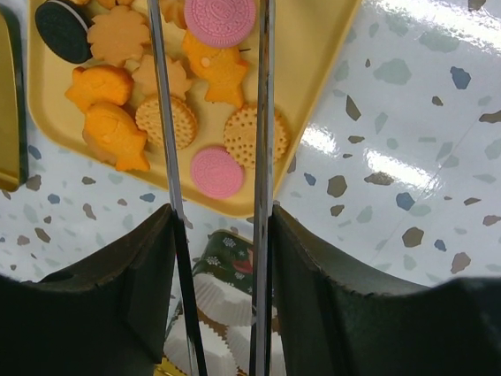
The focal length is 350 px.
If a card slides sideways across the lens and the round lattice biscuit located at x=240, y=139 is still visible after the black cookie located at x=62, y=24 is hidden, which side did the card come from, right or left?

left

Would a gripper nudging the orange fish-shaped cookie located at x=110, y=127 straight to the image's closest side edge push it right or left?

left

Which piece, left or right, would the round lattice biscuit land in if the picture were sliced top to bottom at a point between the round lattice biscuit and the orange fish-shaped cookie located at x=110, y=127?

right

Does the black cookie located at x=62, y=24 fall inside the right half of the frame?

no

